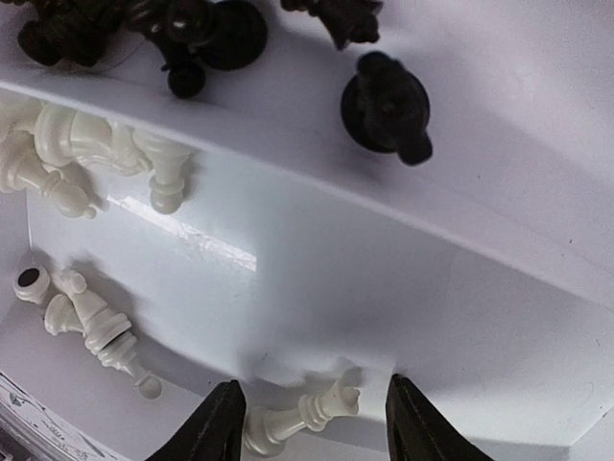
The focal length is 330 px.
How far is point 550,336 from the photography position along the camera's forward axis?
0.252ft

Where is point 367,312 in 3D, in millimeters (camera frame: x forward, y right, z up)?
(81, 15, -21)

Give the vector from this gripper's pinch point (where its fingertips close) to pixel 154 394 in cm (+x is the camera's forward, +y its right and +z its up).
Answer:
(0.6, -5.7, -0.8)

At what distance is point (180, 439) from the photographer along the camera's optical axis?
0.061 m

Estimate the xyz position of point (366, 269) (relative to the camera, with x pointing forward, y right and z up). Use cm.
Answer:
(7.6, 1.3, -1.0)

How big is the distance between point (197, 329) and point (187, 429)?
0.108 feet

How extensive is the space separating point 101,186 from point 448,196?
8.8 cm

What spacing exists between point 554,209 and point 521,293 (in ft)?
0.078

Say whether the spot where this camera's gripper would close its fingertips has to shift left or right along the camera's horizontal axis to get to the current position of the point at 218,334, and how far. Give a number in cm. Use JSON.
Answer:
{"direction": "left", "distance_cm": 2.8}

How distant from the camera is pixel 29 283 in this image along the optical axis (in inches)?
3.57

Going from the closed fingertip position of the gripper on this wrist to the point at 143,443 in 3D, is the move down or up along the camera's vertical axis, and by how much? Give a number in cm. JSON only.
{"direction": "down", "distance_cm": 2.2}

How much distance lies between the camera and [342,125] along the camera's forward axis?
6.4 centimetres

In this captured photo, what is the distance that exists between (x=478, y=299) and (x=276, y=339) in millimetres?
56

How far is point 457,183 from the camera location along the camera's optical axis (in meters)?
0.065

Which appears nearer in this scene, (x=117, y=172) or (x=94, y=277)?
(x=117, y=172)

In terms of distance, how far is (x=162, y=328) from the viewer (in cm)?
9.4

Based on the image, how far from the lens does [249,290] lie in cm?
8.4

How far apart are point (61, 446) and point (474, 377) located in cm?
32.6

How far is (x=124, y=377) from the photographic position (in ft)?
0.328

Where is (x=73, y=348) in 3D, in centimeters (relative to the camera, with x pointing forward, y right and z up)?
(9.9, -9.2, -4.7)

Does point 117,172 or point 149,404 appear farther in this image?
point 149,404

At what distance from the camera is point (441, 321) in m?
0.078

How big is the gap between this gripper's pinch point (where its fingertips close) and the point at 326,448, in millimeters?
33
